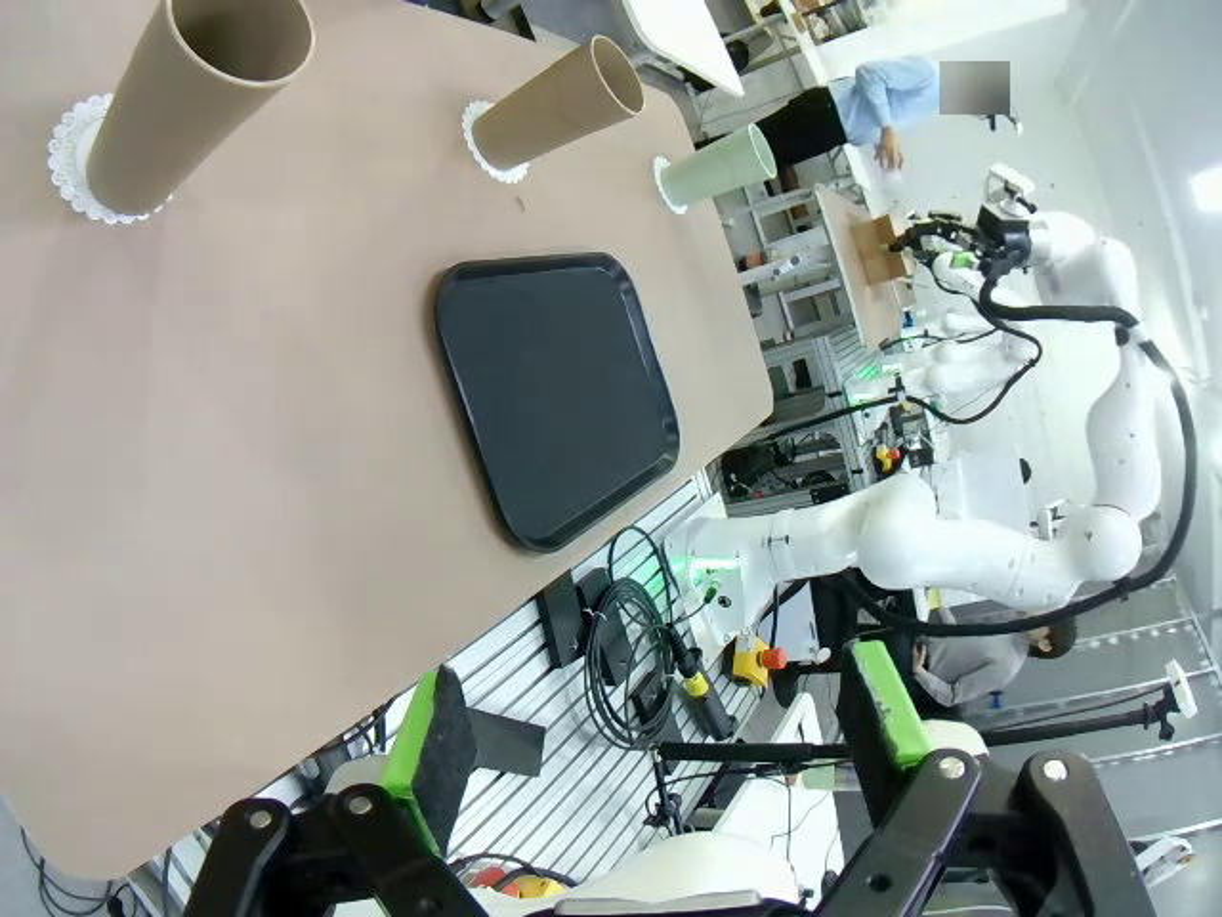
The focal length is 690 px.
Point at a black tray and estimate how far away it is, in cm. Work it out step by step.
Position in the image: (545, 335)
Opposite edges: (519, 261), (603, 517)
Size in the image = √((603 - 519)² + (517 - 261)²) = 269 px
Real size ≈ 26.6 cm
Depth = focal length × real size / size in the image = 690 × 26.6 / 269 = 68.2 cm
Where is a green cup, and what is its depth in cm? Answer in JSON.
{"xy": [739, 161], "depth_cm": 96.0}
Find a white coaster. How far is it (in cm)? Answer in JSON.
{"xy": [510, 176], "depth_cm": 67.2}
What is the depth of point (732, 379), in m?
1.046
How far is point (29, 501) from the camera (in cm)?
27.2
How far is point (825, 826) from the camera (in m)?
1.238
